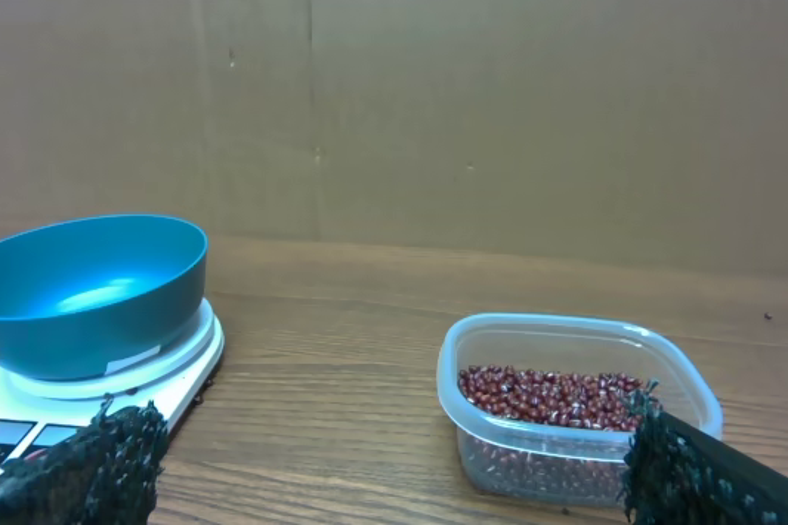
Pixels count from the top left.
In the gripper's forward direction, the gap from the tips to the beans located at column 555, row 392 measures 18.1 centimeters.
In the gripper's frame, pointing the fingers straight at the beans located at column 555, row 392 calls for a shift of 10.0 centimeters right and 14.3 centimeters down.
